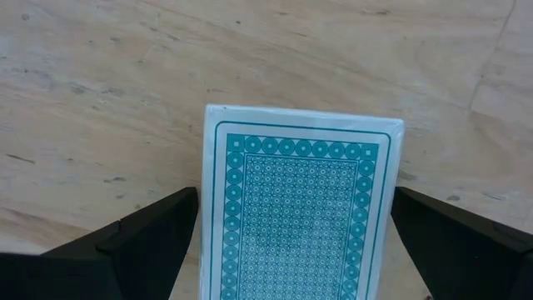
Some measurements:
Query: Alignment to the teal card pack near (301, 165), two components please: lateral and vertical. (in cm)
Result: right by 0.1; up by 1.9
